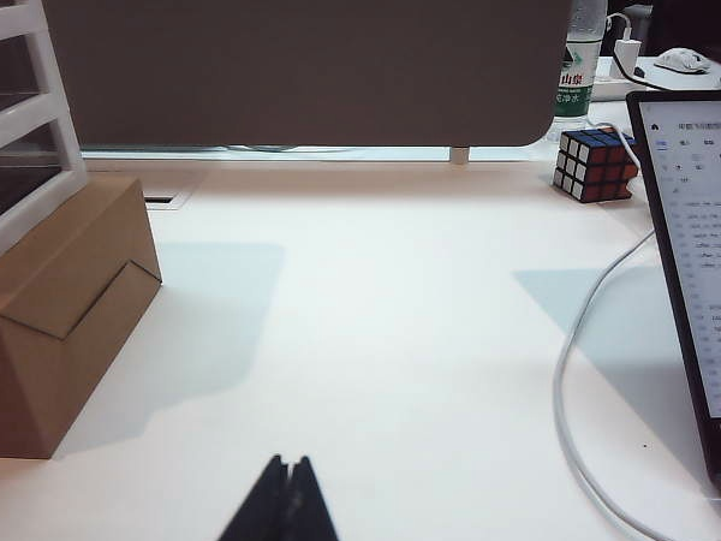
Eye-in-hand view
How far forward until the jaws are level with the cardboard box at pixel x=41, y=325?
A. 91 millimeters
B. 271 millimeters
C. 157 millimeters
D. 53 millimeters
C
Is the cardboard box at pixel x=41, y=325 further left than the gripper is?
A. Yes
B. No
A
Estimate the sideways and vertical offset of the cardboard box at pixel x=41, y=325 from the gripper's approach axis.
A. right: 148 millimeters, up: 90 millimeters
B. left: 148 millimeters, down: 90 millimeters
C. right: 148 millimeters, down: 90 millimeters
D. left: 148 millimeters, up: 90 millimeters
B
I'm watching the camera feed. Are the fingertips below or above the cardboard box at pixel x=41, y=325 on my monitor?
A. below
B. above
A
